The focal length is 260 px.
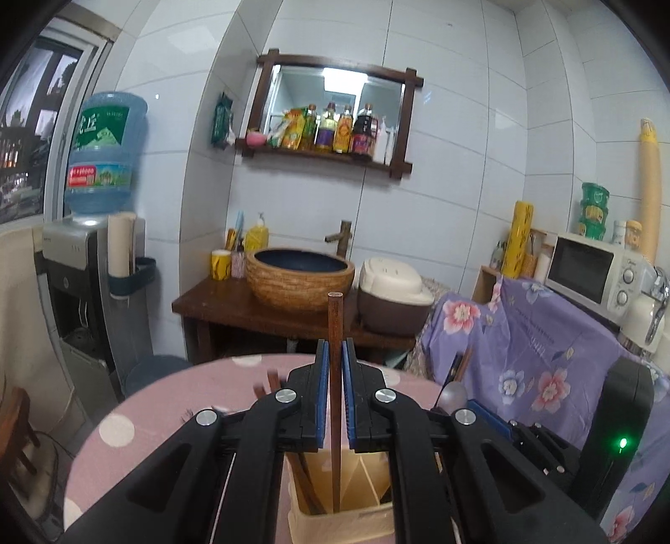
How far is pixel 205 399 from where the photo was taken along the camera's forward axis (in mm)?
391

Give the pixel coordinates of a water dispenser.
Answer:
[83,268]

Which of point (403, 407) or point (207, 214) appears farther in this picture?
point (207, 214)

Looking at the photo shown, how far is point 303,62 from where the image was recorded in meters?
0.852

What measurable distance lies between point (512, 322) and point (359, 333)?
680 millimetres

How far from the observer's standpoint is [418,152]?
104.2 cm

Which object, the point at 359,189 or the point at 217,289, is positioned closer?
the point at 217,289

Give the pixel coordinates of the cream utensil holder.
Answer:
(335, 525)

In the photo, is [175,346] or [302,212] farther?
[302,212]

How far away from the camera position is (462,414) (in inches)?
2.48

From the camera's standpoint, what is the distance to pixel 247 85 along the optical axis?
87.4cm

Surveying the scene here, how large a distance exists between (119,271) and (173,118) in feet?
1.711

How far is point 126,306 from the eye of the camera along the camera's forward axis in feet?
1.938

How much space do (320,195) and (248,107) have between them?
22.24 inches

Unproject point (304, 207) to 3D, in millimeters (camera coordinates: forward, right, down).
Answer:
(1104, -138, -325)

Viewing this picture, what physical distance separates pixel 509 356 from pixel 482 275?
50.6 cm

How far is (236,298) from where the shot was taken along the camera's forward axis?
0.849 meters

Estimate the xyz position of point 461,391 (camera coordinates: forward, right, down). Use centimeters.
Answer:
(21.2, 12.2, 10.7)

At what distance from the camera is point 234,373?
482mm

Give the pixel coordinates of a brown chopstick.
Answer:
[335, 318]
